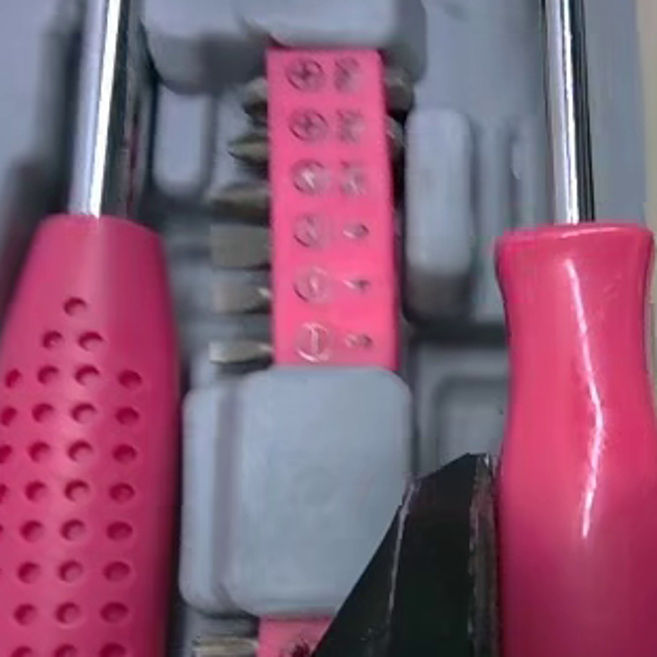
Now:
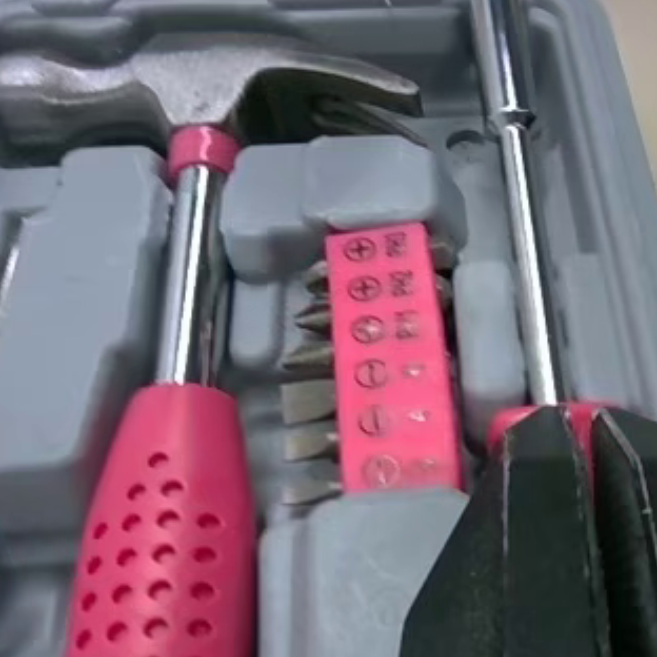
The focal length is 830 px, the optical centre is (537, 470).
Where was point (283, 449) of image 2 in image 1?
[211, 298]
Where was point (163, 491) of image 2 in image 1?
[80, 342]
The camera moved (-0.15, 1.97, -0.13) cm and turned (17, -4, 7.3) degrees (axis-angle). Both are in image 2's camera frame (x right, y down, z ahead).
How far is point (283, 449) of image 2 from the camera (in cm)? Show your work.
Match in image 1: (211, 298)
Lens distortion: small
Corrected for the turn = (211, 298) rotated by (-17, 4, -7.3) degrees = (276, 585)
Parallax in y = 585 - 449 = 136 px
Pixels from centre = 585 - 470 = 115 px
Depth = (focal length * move down - pixels from centre * move ahead) / parallax = (830 * 1.97 - 115 * (-0.13)) / 136 = (1635.1 - (-14.95)) / 136 = 1650.05 / 136 = 12.1 cm
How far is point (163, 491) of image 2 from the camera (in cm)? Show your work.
Match in image 1: (80, 342)
Lens distortion: small
Corrected for the turn = (80, 342) rotated by (-17, 4, -7.3) degrees = (153, 644)
Parallax in y = 644 - 491 = 153 px
Pixels from centre = 644 - 470 = 174 px
Depth = (focal length * move down - pixels from centre * move ahead) / parallax = (830 * 1.97 - 174 * (-0.13)) / 153 = (1635.1 - (-22.62)) / 153 = 1657.72 / 153 = 10.8 cm
